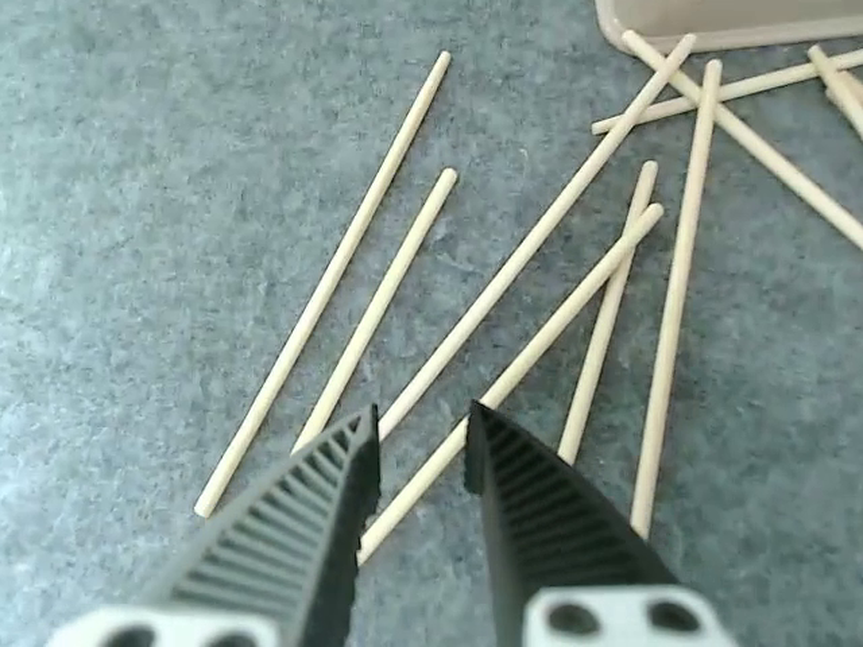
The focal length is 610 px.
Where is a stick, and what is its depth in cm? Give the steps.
Pixel: (301, 333)
Opposite edges: (200, 515), (450, 56)
Apparent size = sqrt((450 - 200)^2 + (515 - 56)^2) = 523 px
Real size: about 19.3 cm
Distance from the camera = focal length * real size / apparent size = 610 * 19.3 / 523 = 22.5 cm
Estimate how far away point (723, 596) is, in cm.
18.6
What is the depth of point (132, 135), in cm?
24.5
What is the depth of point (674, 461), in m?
0.20
